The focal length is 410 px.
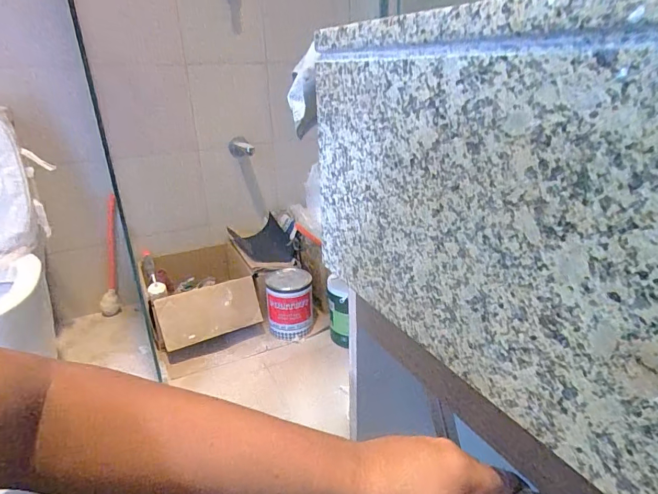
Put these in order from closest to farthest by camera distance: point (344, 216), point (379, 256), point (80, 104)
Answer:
1. point (379, 256)
2. point (344, 216)
3. point (80, 104)

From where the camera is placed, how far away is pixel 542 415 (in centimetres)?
26.0

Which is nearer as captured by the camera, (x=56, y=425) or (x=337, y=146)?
(x=56, y=425)

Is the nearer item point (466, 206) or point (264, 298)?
point (466, 206)

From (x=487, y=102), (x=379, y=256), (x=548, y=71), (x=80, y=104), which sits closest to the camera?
(x=548, y=71)

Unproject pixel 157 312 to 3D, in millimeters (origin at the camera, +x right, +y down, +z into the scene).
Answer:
(-579, 219, 1391)

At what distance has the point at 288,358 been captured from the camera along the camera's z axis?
149.2cm

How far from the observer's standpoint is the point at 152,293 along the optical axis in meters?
1.401

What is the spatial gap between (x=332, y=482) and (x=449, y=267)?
0.571ft

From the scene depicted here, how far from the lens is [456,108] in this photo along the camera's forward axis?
267 mm

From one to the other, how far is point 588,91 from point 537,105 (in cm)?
2.6

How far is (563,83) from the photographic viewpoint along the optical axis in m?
0.204

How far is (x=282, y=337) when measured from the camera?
4.989 ft

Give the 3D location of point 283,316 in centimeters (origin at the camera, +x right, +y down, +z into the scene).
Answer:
(-16.5, 25.5, 150.7)

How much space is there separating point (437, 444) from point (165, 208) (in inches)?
60.95

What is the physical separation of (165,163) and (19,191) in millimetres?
497

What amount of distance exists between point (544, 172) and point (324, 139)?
0.259 m

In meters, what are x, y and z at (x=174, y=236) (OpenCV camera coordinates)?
(-0.633, -0.044, 1.699)

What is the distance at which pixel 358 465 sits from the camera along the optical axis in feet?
0.999

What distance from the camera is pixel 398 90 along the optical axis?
0.314 meters

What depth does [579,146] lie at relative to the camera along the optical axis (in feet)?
0.668

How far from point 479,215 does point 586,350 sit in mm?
98

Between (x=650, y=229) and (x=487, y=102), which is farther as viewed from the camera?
(x=487, y=102)
